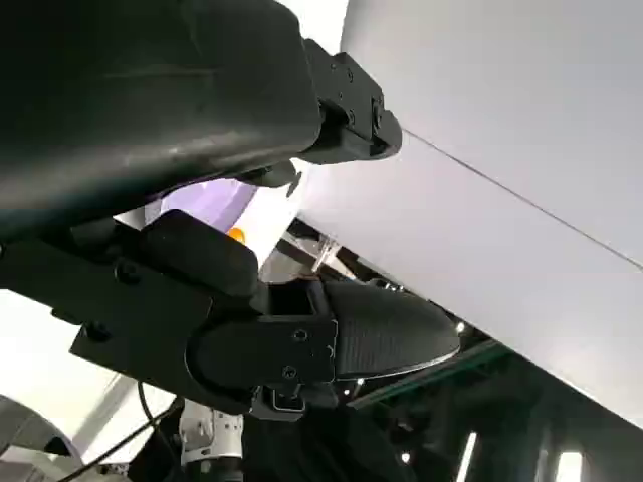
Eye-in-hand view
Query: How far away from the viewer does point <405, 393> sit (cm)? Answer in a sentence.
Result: Point <405, 393> sits about 333.8 centimetres away.
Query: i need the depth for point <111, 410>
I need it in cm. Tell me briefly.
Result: 41.2 centimetres or so.
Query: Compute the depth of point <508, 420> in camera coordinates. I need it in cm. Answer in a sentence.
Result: It's about 262.1 centimetres away.
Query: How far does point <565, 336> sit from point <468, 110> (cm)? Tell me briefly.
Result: Around 44.9 centimetres, point to point.
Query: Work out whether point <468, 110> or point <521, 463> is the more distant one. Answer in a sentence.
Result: Point <521, 463> is further away.
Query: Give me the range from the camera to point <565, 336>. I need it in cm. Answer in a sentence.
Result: The camera is 68.6 centimetres from point <565, 336>.
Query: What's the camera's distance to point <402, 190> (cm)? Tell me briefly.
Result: Roughly 63.5 centimetres.
